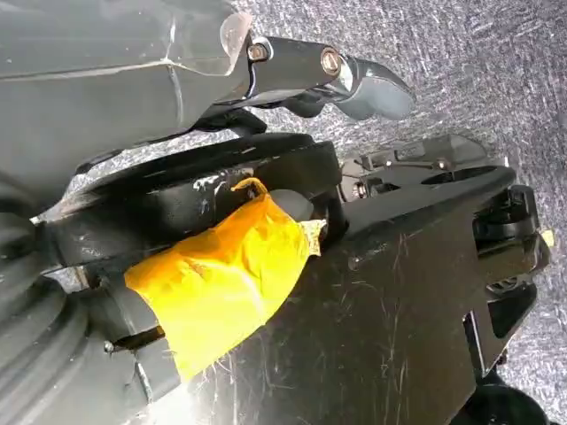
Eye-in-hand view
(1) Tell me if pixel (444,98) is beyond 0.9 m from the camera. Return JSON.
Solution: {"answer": false}
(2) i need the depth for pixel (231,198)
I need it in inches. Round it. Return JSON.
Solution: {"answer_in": 4}
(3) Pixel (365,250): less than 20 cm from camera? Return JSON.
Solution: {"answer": true}
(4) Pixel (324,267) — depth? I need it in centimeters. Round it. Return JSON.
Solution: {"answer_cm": 11}
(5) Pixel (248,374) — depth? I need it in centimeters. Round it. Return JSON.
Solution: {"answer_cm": 10}
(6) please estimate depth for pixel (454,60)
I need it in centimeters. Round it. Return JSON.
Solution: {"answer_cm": 37}
